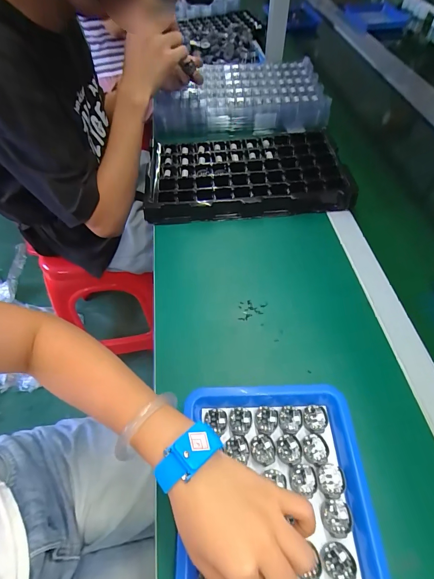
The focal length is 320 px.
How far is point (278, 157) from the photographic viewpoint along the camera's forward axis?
0.597m

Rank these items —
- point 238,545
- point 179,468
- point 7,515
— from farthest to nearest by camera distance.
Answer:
point 7,515
point 179,468
point 238,545

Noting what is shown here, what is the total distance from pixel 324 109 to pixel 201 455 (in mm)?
685

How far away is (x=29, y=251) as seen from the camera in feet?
4.578

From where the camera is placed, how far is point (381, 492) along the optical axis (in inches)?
12.78

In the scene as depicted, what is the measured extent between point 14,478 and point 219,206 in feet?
1.513

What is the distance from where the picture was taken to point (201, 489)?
0.237 metres

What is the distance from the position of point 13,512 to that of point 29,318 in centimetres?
21.2

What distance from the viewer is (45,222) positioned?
0.654 m

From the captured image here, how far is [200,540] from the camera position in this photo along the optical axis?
0.736 ft

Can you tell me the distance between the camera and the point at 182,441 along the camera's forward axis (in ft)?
0.810

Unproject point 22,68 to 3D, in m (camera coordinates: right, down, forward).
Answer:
(-0.267, -0.302, 0.436)

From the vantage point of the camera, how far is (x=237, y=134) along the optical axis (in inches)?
26.80

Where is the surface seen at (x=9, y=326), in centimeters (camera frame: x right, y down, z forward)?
(-18.4, 3.3, 28.2)

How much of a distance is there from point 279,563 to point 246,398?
5.89 inches

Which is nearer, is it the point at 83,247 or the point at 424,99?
the point at 83,247

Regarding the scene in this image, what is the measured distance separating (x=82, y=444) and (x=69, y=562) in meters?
0.128

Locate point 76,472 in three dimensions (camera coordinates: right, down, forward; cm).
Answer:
(-18.7, 24.3, 42.3)

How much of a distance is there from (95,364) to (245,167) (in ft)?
1.441

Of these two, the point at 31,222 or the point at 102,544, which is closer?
the point at 102,544

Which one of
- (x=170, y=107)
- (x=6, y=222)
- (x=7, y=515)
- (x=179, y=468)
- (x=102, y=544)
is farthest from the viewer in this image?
(x=6, y=222)

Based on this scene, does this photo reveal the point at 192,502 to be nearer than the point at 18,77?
Yes

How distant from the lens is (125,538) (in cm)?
42.6
